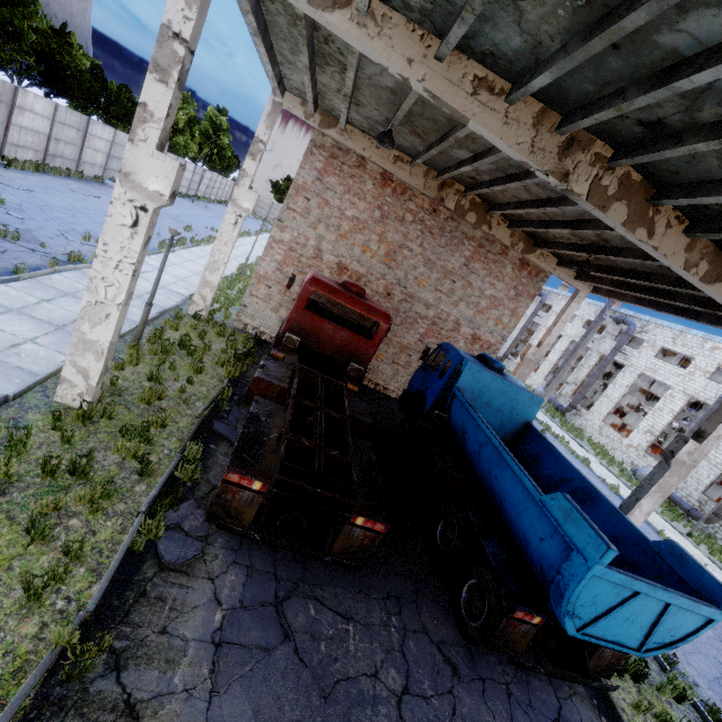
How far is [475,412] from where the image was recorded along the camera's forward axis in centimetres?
880

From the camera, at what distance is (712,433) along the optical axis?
8.48 m

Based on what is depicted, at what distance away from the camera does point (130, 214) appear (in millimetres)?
5773

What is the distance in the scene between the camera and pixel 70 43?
24359 mm

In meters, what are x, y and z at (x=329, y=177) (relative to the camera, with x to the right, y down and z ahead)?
(-1.10, -6.49, 12.78)

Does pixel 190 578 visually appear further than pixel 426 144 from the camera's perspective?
No

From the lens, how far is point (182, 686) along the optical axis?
408 cm

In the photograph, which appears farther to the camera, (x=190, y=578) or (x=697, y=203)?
(x=697, y=203)

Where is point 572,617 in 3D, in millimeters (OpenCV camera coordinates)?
(3069, 3724, 5238)

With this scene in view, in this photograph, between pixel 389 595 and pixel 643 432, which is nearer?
pixel 389 595

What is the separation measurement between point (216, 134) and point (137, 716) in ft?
198

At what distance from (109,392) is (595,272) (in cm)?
1409

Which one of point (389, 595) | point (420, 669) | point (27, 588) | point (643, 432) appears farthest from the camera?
point (643, 432)

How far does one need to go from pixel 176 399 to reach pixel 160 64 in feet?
20.8

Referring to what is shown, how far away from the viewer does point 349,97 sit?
850cm

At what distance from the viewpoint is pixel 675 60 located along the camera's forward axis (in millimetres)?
3943

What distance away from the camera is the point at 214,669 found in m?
4.36

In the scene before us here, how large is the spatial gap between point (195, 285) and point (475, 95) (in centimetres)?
1416

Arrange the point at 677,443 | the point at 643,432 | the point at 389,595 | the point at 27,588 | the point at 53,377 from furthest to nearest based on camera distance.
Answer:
the point at 643,432, the point at 677,443, the point at 53,377, the point at 389,595, the point at 27,588

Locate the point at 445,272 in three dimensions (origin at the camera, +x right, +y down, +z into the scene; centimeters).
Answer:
(334, -352, 1435)

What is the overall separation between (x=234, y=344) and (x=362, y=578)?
8.45 metres

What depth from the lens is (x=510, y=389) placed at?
1048 cm

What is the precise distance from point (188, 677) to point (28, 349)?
722 centimetres
